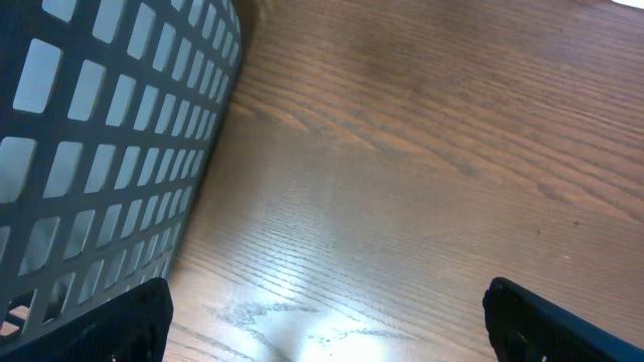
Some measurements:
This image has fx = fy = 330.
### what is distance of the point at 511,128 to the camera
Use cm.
The range from the camera to the point at 511,128 is 33.2 cm.

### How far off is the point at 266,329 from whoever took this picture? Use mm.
The range from the camera to the point at 266,329 is 361 mm.

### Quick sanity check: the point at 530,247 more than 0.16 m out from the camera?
yes

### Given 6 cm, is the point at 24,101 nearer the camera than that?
no

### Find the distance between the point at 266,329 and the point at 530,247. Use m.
Going straight from the point at 266,329 to the point at 530,247 covers 0.295 m.

